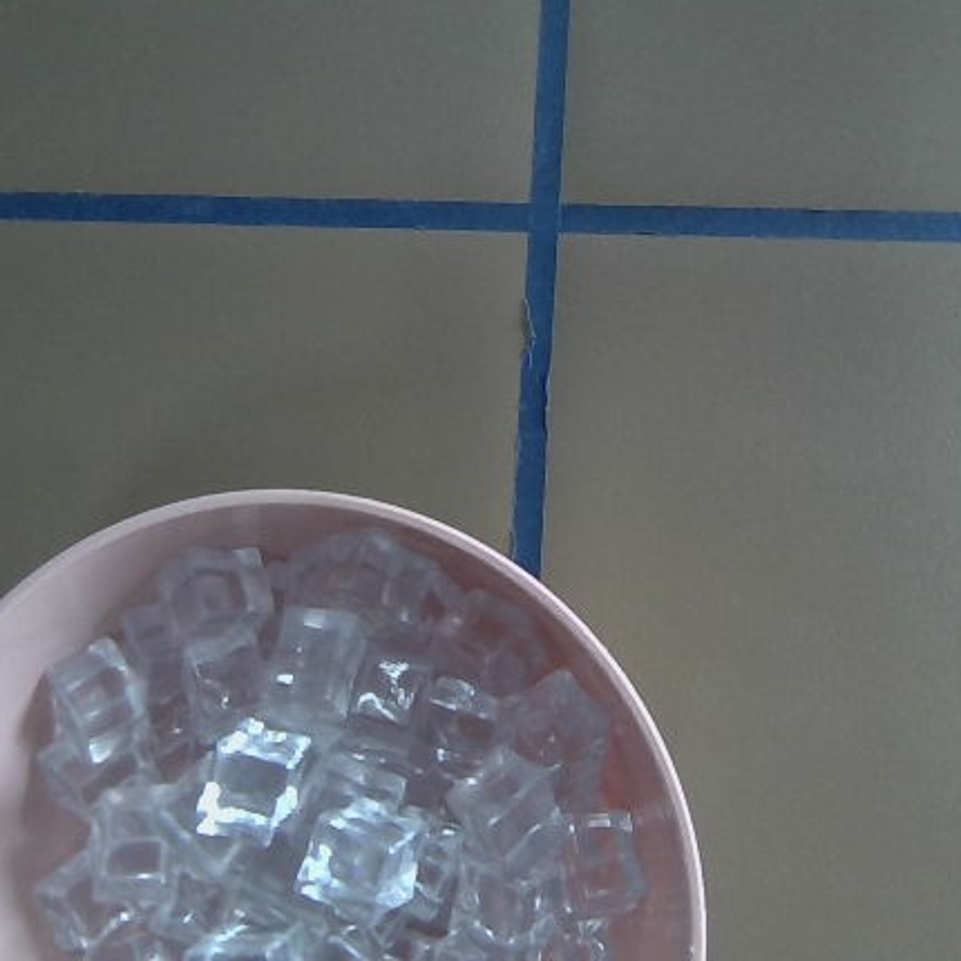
1. is the ice at [99, 693] thinner than 1 centimetre across
Format: JSON
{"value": false}
2. Camera-to-ice at [99, 693] range in cm? Format: JSON
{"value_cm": 28.8}
